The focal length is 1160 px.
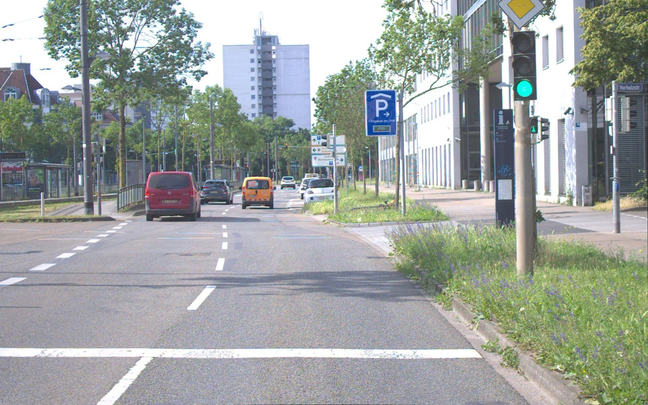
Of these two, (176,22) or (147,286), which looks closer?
(147,286)

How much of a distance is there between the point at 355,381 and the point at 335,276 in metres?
9.29

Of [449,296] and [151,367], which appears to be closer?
[151,367]

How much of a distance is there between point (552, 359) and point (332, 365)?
6.02ft

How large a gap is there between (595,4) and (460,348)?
32.9 m

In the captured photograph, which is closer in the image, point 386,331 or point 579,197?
point 386,331

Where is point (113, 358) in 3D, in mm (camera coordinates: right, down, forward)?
(-1773, 1359, 9857)

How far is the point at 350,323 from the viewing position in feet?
40.2

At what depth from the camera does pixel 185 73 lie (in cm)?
5802

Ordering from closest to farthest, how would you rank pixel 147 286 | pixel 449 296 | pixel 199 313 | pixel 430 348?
pixel 430 348 < pixel 199 313 < pixel 449 296 < pixel 147 286

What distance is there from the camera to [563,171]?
45267mm

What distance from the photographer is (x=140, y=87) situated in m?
51.0

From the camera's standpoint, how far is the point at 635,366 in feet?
23.5

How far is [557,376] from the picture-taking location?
8.20 m

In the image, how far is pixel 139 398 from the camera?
815 centimetres

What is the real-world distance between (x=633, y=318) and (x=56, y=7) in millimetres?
46757

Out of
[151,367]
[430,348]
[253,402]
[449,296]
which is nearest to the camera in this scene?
[253,402]

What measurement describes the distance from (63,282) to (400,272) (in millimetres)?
5408

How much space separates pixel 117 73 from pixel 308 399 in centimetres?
5153

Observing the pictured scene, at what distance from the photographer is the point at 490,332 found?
441 inches

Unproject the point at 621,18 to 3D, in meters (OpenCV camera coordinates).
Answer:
(9.64, -5.77, 37.24)

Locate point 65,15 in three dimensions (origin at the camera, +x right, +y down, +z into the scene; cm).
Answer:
(-1159, -821, 5222)

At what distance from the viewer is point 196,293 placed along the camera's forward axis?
50.7 ft
